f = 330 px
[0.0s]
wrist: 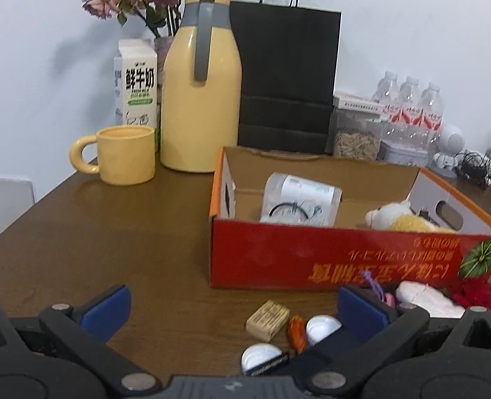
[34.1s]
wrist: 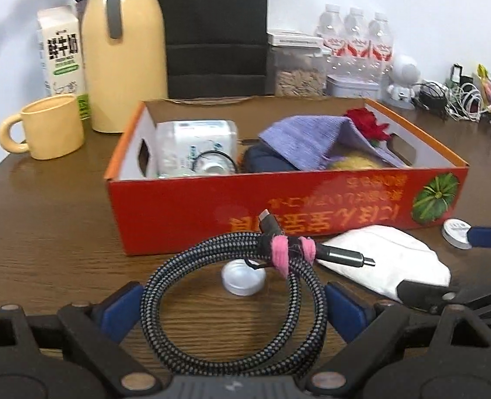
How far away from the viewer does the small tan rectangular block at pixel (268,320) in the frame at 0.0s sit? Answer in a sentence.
The distance from the camera to the small tan rectangular block at pixel (268,320) in the frame at 0.0s comes out to 23.5 cm.
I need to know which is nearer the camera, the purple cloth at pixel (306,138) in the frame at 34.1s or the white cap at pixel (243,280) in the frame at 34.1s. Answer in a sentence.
The nearer to the camera, of the purple cloth at pixel (306,138) in the frame at 34.1s and the white cap at pixel (243,280) in the frame at 34.1s, is the white cap.
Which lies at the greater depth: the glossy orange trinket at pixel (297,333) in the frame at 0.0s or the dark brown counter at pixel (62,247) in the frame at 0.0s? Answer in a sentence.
For the glossy orange trinket at pixel (297,333) in the frame at 0.0s versus the dark brown counter at pixel (62,247) in the frame at 0.0s, the deeper object is the dark brown counter.
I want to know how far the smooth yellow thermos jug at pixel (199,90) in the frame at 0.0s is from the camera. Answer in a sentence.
Seen from the camera, the smooth yellow thermos jug at pixel (199,90) in the frame at 0.0s lies at a depth of 49.2 cm.
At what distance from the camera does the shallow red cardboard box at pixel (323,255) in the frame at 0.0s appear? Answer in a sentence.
The shallow red cardboard box at pixel (323,255) in the frame at 0.0s sits 26.6 cm from the camera.
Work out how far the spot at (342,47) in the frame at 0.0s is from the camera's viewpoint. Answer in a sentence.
The camera sees the spot at (342,47) in the frame at 0.0s at a depth of 69.1 cm.
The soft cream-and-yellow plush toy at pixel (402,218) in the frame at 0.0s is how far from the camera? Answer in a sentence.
The soft cream-and-yellow plush toy at pixel (402,218) in the frame at 0.0s sits 32.0 cm from the camera.
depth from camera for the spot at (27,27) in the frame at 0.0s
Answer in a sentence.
The depth of the spot at (27,27) in the frame at 0.0s is 65.9 cm.
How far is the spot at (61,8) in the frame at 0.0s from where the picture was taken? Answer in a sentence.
The spot at (61,8) in the frame at 0.0s is at a depth of 64.6 cm.
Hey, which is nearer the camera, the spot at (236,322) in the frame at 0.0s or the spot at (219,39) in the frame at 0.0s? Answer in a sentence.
Looking at the spot at (236,322) in the frame at 0.0s and the spot at (219,39) in the frame at 0.0s, what sits nearer the lens is the spot at (236,322) in the frame at 0.0s.
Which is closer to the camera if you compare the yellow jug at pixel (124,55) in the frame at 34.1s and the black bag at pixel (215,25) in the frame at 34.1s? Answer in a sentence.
Of the yellow jug at pixel (124,55) in the frame at 34.1s and the black bag at pixel (215,25) in the frame at 34.1s, the lower depth value goes to the yellow jug.
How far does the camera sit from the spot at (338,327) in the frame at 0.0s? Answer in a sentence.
The camera sees the spot at (338,327) in the frame at 0.0s at a depth of 23.6 cm.
